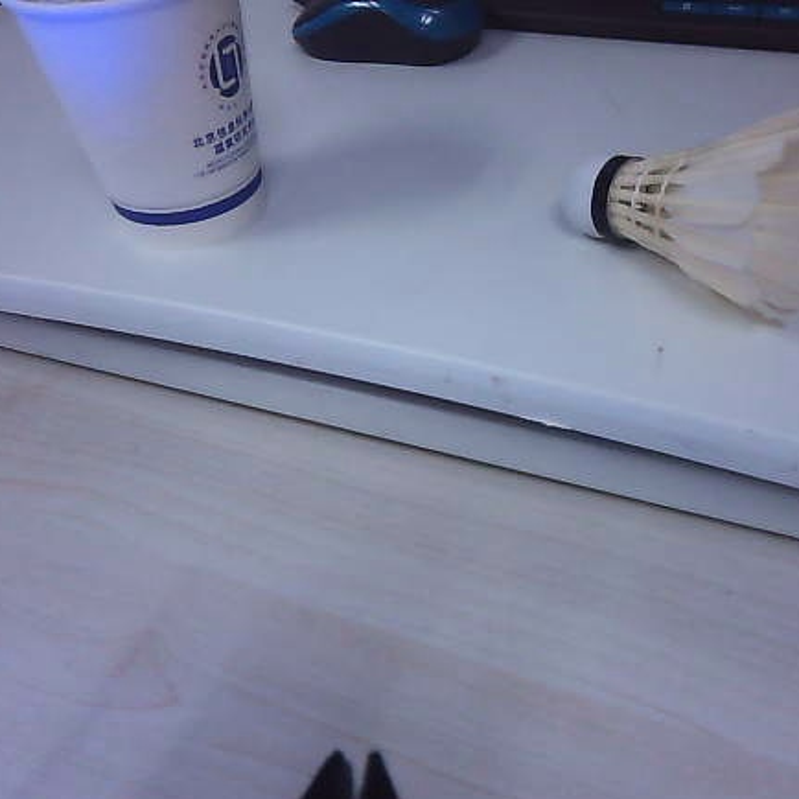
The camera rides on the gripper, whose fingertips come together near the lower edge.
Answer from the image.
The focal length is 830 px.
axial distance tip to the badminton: 170 mm
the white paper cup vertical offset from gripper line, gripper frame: up by 31 mm
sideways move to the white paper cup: left by 82 mm
